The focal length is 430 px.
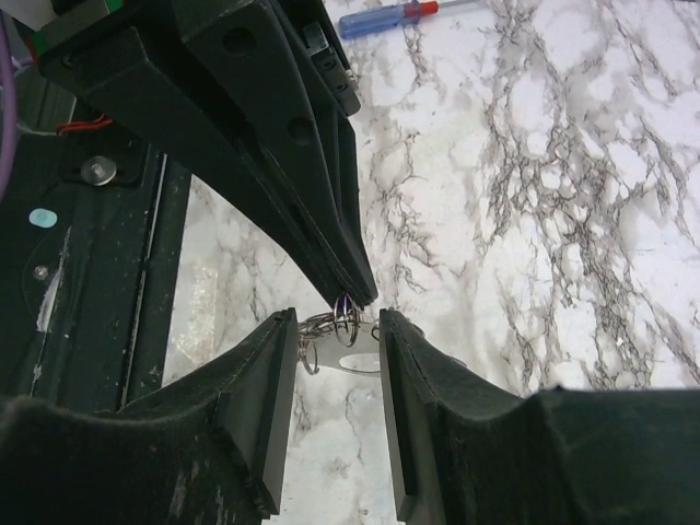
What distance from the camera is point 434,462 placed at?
0.177 feet

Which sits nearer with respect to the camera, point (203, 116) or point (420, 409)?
point (420, 409)

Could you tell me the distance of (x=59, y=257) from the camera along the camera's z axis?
1.169 feet

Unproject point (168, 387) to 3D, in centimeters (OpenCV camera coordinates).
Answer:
(-3.6, 2.4, 8.3)

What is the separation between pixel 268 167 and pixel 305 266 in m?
0.040

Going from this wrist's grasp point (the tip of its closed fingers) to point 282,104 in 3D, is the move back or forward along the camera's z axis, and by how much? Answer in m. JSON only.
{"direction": "back", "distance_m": 0.028}

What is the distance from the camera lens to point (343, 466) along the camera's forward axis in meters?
0.328

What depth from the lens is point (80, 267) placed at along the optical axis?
358 millimetres

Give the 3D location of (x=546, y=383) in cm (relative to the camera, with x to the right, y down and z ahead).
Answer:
(16.6, 10.2, 36.7)

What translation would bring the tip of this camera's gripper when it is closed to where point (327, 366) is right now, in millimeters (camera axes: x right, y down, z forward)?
(-15, 64, 203)

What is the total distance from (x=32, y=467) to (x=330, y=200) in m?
0.121

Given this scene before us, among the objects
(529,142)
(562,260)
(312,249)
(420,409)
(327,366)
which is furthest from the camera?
(529,142)

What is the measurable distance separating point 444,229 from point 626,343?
0.196m

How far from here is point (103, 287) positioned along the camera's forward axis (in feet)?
1.167

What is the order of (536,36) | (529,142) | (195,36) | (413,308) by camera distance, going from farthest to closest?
1. (536,36)
2. (529,142)
3. (413,308)
4. (195,36)

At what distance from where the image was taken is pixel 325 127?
0.552 ft

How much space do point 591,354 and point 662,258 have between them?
136 mm

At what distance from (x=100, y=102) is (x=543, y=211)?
0.408 meters

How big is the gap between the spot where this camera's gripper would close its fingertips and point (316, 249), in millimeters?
29

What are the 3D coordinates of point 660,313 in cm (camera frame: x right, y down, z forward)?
(29.1, 4.5, 40.2)

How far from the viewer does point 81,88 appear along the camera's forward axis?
10.4 centimetres

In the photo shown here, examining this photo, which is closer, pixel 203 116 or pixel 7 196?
pixel 203 116

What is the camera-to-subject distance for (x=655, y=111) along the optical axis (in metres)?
0.491

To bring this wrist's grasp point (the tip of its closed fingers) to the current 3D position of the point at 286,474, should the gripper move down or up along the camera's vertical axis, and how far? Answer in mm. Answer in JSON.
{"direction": "down", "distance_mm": 138}

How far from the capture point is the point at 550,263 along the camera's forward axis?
1.338 ft

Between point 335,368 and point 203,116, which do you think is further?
point 335,368

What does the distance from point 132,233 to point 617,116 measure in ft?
1.722
